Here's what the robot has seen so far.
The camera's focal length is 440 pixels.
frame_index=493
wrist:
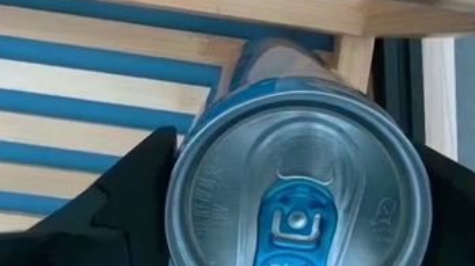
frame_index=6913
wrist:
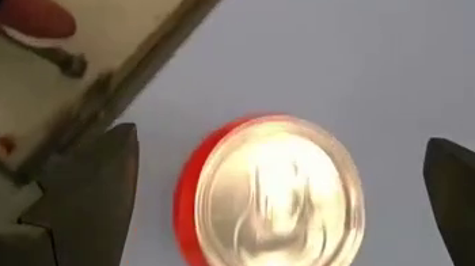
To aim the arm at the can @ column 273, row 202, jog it 4 mm left and 24 mm down.
